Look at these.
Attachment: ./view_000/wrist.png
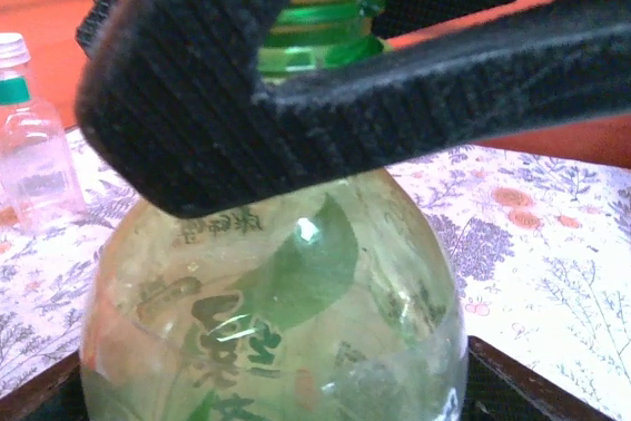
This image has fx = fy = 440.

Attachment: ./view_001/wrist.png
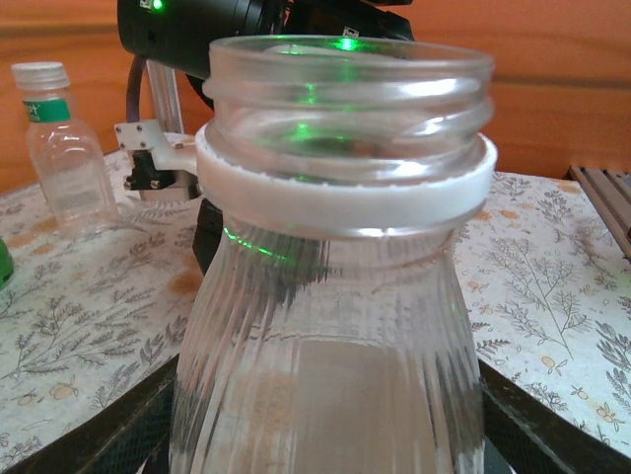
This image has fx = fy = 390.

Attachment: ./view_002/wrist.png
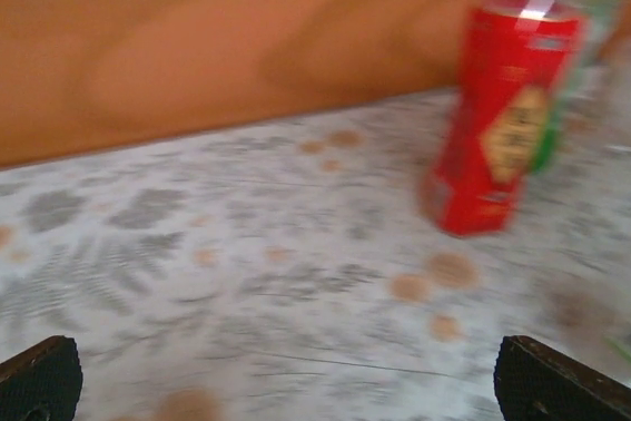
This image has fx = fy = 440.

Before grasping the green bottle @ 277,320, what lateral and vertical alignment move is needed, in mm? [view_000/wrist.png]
1 mm left, then 31 mm up
